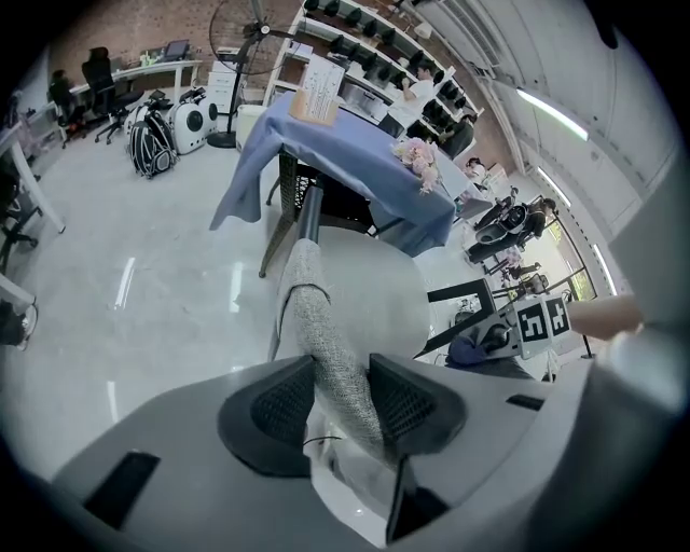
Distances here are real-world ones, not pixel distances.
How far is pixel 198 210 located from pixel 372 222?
1.003 metres

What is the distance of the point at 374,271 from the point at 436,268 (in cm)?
154.2

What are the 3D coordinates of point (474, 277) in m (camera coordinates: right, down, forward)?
(2.104, 0.026, 2.146)

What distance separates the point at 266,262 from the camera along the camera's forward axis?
27.43 inches

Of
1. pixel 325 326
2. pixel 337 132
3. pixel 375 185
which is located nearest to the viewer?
pixel 325 326

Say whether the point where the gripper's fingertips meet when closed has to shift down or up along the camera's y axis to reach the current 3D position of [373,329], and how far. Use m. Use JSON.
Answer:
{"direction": "down", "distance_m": 0.068}

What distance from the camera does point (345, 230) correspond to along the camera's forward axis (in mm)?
460

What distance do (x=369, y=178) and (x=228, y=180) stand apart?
116.0 centimetres

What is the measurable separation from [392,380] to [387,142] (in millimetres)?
725

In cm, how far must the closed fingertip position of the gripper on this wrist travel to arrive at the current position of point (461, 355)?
31.0

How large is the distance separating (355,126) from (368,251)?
0.426 meters

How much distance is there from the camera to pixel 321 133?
246 millimetres

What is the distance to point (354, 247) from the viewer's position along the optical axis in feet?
1.438

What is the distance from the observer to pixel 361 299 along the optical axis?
373mm

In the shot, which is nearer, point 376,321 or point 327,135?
point 327,135

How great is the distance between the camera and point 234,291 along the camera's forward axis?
668 millimetres

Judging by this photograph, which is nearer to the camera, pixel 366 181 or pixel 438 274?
pixel 366 181

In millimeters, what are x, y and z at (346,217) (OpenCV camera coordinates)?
(21, -240, 641)

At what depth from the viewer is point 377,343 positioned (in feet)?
1.136

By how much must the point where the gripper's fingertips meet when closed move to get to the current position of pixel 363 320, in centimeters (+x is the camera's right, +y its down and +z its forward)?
(4.2, 4.6, 24.2)

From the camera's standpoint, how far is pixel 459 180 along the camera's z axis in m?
1.379

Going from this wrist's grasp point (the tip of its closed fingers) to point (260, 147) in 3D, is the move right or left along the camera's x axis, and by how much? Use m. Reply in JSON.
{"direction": "left", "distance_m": 0.152}

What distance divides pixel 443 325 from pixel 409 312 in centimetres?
106.8

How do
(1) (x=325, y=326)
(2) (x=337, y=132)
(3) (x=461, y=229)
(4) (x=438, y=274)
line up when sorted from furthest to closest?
1. (3) (x=461, y=229)
2. (4) (x=438, y=274)
3. (2) (x=337, y=132)
4. (1) (x=325, y=326)

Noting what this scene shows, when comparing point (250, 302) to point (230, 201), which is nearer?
point (230, 201)

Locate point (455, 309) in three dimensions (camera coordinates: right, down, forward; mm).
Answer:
(1087, 325, 1349)

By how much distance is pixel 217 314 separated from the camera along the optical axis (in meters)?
0.595
